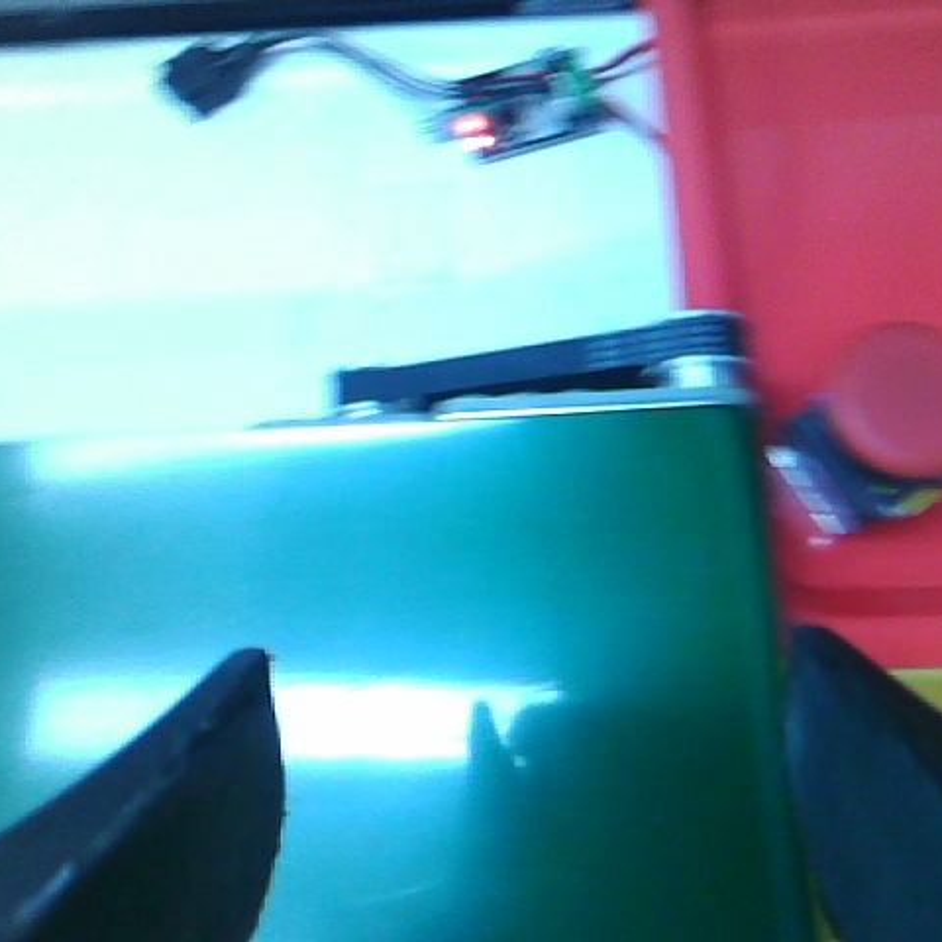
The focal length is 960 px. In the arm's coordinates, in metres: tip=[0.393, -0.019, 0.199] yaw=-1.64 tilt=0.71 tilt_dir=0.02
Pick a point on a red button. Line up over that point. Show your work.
Red button: pixel (907, 407)
Where the gripper would land: (582, 754)
Error right in the picture ≈ 0.079 m
Error up in the picture ≈ 0.076 m
Picture right, in the arm's axes = (cos(yaw), sin(yaw)) = (cos(-1.64), sin(-1.64)) = (-0.069, -0.998)
Picture up, in the arm's axes = (-sin(yaw), cos(yaw)) = (0.998, -0.069)
Move = error right × picture right + error up × picture up = 0.079 × (-0.069, -0.998) + 0.076 × (0.998, -0.069) = (0.070, -0.084) m
New position = tip + move = (0.393, -0.019) + (0.070, -0.084) = (0.463, -0.103) m
Length of the move = √(0.070² + (-0.084)²) = 0.109 m
Lined up before moving (within 0.02 m)? 0.109 ≥ 0.02, so no
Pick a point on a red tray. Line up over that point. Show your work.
Red tray: pixel (889, 161)
Where the gripper would land: (582, 754)
Error right in the picture ≈ 0.109 m
Error up in the picture ≈ 0.192 m
Picture right, in the arm's axes = (cos(yaw), sin(yaw)) = (cos(-1.64), sin(-1.64)) = (-0.069, -0.998)
Picture up, in the arm's axes = (-sin(yaw), cos(yaw)) = (0.998, -0.069)
Move = error right × picture right + error up × picture up = 0.109 × (-0.069, -0.998) + 0.192 × (0.998, -0.069) = (0.184, -0.122) m
New position = tip + move = (0.393, -0.019) + (0.184, -0.122) = (0.577, -0.141) m
Length of the move = √(0.184² + (-0.122)²) = 0.221 m
Lined up before moving (within 0.02 m)? 0.221 ≥ 0.02, so no
